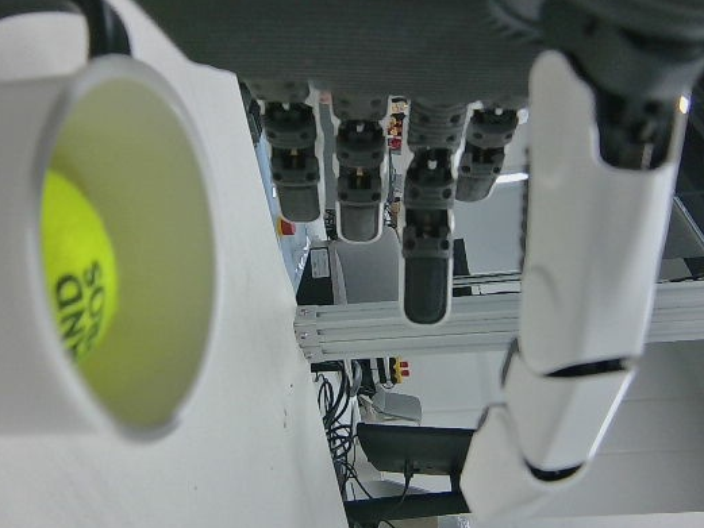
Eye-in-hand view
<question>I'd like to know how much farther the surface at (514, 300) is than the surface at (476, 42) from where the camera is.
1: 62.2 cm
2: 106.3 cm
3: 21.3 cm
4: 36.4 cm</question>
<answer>1</answer>
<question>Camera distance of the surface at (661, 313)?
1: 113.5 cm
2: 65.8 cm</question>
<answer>2</answer>
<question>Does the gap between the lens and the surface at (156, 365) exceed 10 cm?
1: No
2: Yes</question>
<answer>2</answer>
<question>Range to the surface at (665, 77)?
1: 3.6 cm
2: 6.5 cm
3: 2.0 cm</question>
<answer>2</answer>
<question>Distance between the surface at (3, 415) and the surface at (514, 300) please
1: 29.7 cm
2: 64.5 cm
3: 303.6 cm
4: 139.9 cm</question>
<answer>2</answer>
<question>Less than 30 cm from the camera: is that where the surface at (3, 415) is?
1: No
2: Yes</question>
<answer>2</answer>
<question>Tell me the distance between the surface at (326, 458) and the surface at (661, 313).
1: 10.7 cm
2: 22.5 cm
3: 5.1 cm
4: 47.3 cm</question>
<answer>4</answer>
